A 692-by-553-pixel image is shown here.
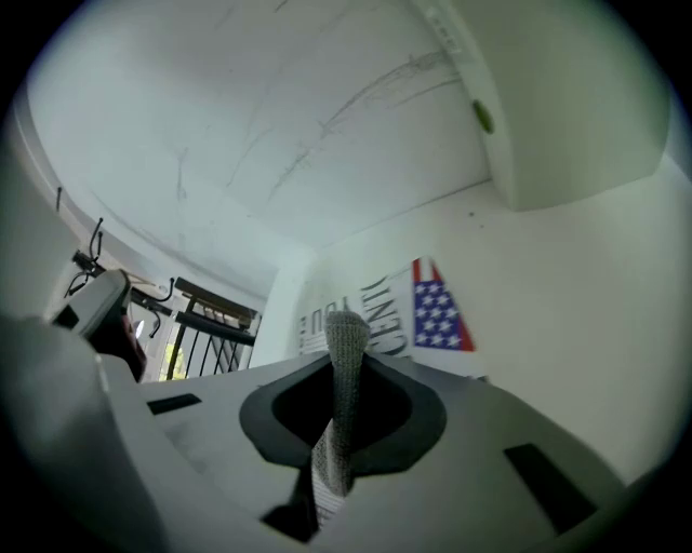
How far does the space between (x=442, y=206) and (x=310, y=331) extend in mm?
213

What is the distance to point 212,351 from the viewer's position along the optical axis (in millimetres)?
2382

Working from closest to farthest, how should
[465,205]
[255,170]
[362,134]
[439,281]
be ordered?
[439,281]
[362,134]
[465,205]
[255,170]

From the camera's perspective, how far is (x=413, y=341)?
0.101 m

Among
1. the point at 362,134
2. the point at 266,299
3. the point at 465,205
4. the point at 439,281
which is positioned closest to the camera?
the point at 439,281

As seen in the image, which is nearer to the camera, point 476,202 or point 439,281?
point 439,281

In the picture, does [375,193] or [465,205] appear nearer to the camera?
[465,205]

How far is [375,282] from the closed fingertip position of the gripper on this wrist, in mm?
68

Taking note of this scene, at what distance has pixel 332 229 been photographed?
0.264 meters

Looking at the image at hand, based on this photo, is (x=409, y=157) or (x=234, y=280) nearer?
(x=409, y=157)

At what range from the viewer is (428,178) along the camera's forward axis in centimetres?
16.0

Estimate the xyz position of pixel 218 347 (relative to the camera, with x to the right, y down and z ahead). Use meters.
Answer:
(-2.369, 1.377, 2.440)

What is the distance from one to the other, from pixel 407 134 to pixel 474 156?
7.6 cm

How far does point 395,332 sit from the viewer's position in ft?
0.369

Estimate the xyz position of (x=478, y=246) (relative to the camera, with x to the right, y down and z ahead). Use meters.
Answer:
(0.123, -0.025, 0.127)

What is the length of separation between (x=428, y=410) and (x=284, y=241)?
1.074 ft

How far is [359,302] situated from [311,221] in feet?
0.551

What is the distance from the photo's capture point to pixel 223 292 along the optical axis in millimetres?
835

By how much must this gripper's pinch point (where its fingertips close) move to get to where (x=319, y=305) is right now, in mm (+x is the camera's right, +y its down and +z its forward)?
(-34, -5, 139)

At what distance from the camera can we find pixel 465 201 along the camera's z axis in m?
0.153

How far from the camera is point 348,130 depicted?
12.8 centimetres

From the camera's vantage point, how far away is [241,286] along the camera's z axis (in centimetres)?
65.9

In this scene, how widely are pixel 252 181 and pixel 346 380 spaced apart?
255 mm

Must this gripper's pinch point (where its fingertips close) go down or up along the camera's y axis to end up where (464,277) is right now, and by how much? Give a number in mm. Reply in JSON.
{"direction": "up", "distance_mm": 50}

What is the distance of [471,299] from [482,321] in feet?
0.065

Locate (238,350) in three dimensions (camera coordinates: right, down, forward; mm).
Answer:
(-1931, 1382, 2461)

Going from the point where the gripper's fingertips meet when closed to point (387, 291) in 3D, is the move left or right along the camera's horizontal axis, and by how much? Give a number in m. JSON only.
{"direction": "right", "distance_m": 0.041}
